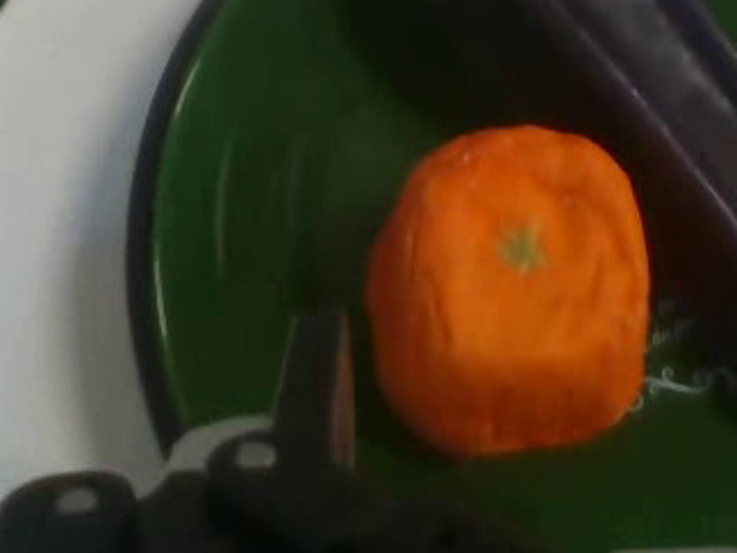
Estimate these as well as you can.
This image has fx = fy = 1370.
Operator: I want to know how far the eggplant seen at column 688, row 110 is from the orange fruit seen at column 510, row 285. Reply in plain English.
Robot: Around 6.0 centimeters, point to point.
Operator: Camera-to-eggplant range? Reply in plain English.
Robot: Close to 28.8 centimeters.
Operator: Is the width of the orange fruit above 10 centimeters? (Y/N)
Robot: N
Operator: Can you see whether the orange fruit or the green plate is farther from the camera? Reply in plain English.
Robot: I think the green plate.
